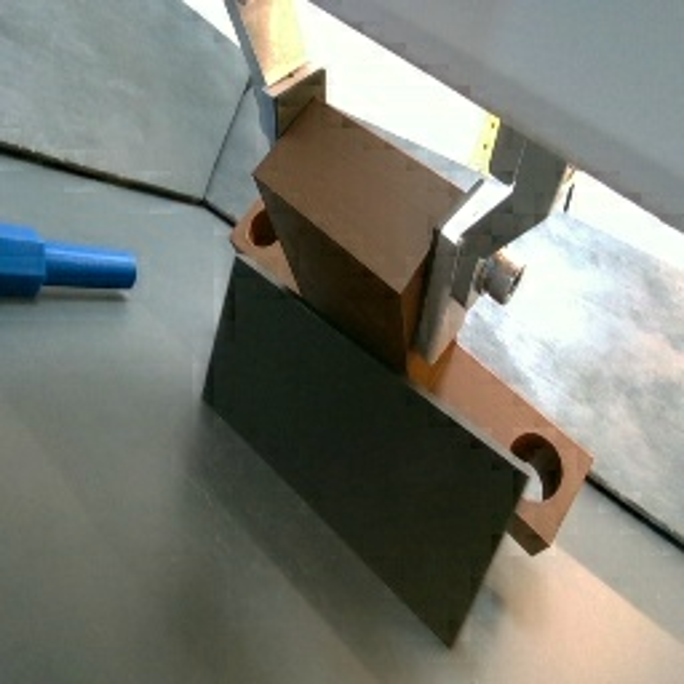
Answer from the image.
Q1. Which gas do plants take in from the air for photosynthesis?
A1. Carbon dioxide

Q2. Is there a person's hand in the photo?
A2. No, there isn't.

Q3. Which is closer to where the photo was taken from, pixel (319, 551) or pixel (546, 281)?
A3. Pixel (319, 551).

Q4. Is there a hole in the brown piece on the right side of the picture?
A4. Yes, the brown piece has a round hole near its right end.

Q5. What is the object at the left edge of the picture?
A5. It is a blue object with a narrower rounded end pointing to the right.

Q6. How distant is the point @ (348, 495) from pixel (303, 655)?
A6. 4.6 centimeters.

